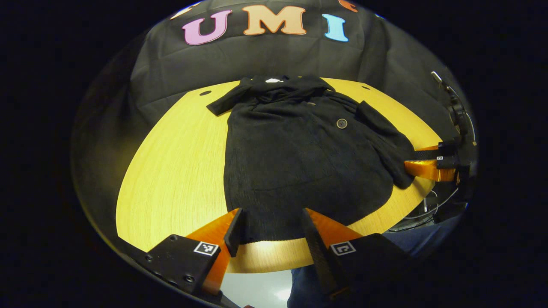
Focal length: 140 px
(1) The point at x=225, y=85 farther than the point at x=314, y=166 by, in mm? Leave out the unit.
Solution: 313
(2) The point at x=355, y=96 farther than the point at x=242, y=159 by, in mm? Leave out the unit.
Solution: 189
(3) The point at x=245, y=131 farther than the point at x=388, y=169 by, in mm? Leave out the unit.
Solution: 74
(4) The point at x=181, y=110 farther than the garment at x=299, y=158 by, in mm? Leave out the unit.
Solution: 148
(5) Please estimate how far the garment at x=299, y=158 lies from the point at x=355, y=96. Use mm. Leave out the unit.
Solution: 390
